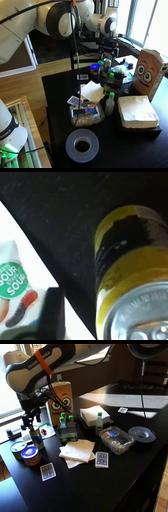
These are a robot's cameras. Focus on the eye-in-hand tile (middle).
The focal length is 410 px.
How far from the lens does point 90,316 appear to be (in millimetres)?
338

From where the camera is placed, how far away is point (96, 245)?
0.287m

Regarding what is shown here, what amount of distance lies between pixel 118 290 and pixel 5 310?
0.515 ft

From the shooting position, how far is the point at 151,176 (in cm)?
29.7

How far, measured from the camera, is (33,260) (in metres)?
0.319

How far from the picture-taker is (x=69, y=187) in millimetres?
302

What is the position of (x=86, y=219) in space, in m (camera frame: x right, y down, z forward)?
(0.002, -0.028, 0.311)

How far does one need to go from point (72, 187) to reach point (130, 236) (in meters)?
0.083

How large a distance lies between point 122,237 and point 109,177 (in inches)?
2.88

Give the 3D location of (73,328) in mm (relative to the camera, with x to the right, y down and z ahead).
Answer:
(-8, 60, 336)

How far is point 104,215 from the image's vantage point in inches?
12.18

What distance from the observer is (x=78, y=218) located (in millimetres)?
311

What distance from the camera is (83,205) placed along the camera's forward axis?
0.307 metres

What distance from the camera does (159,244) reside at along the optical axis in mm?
222

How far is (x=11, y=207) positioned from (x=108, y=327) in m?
0.152

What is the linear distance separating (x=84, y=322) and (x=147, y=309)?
0.522ft

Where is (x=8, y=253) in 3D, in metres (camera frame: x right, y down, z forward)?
(-0.058, -0.002, 0.317)

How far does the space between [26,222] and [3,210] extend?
1.9 centimetres
